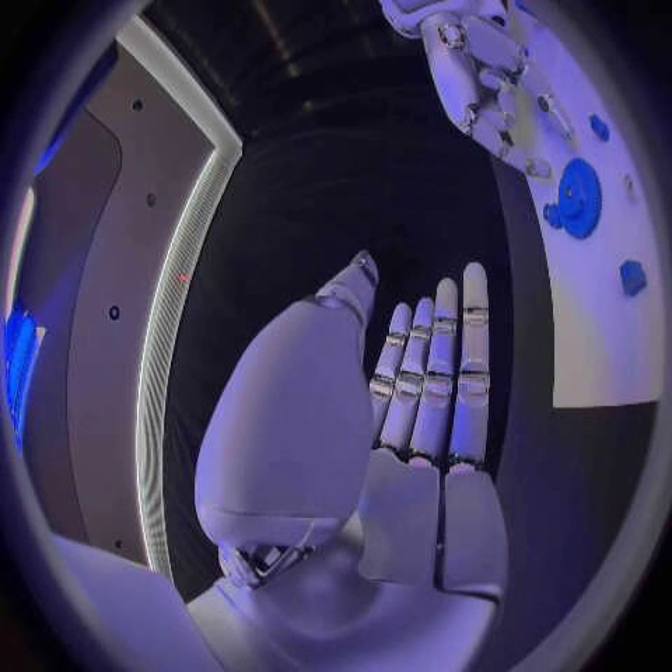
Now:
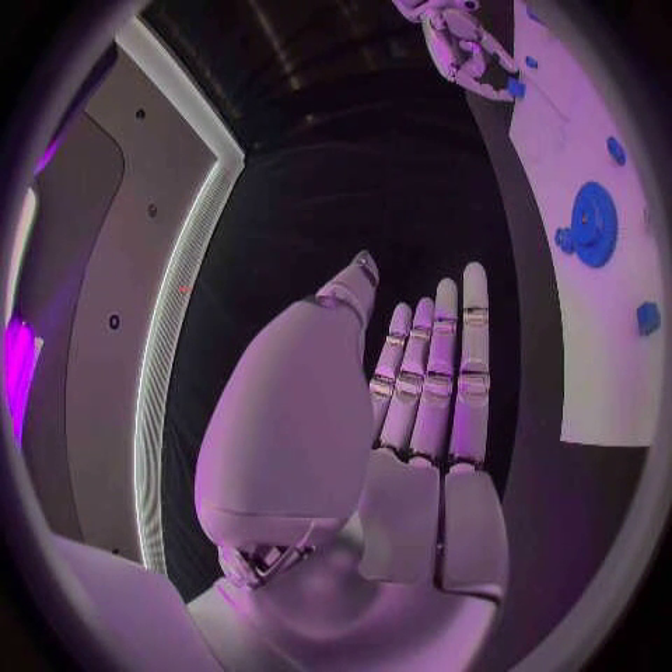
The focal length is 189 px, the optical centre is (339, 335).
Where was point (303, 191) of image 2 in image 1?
[302, 178]
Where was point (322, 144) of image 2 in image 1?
[322, 132]
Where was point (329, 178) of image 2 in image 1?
[328, 166]
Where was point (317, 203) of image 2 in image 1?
[316, 190]
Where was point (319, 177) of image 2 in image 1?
[319, 164]
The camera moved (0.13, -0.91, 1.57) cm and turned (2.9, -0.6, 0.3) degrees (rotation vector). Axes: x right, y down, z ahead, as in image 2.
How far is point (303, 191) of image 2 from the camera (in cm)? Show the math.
In image 1: (302, 178)
Lens distortion: too large to triangulate
Depth ~ 88.6 cm
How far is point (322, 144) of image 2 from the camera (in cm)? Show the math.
In image 1: (322, 132)
Lens distortion: small
Without the rotation = (322, 132) rotated by (-2.9, 0.6, -0.3) degrees = (324, 152)
Parallax in y = 152 - 144 = 8 px, too small to triangulate
Depth ~ 96.0 cm
